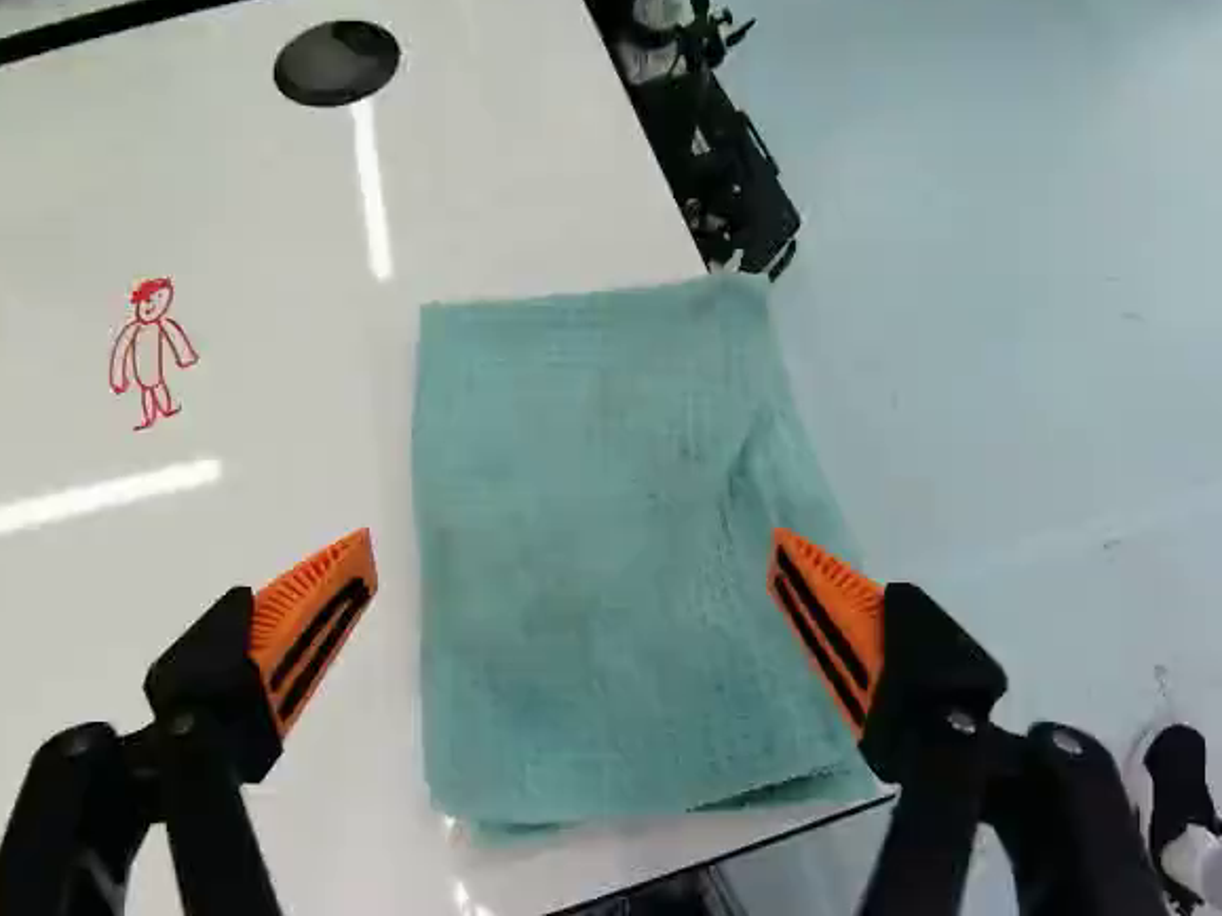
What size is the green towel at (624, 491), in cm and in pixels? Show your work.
True size ≈ 22.7 cm
Opposite edges: (608, 294), (651, 813)
Size in pixels = √((651 - 608)² + (813 - 294)²) = 521 px
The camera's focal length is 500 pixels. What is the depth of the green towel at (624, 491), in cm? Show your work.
Distance = focal length · true size / size in pixels = 500 · 22.7 / 521 = 21.8 cm
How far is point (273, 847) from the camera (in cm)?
19.7
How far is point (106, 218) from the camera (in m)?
0.310
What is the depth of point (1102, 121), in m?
1.370
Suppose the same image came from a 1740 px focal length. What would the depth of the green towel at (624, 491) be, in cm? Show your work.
Distance = focal length · true size / size in pixels = 1740 · 22.7 / 521 = 75.8 cm
